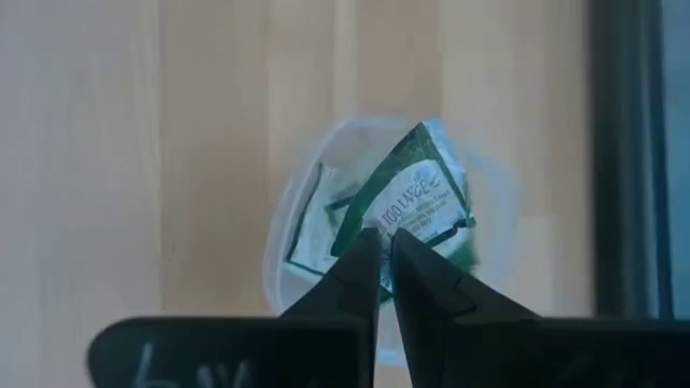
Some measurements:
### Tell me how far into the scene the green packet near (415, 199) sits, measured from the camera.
I'd estimate 125 mm.

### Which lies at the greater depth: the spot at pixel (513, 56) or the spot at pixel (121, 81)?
The spot at pixel (513, 56) lies farther out.

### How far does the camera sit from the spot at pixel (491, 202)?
Looks like 196 mm.

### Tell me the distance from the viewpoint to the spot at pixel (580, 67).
I'd say 210 mm.

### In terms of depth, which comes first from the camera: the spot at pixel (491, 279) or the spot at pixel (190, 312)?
That's the spot at pixel (190, 312).

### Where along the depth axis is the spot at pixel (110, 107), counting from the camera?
Close to 152 mm.

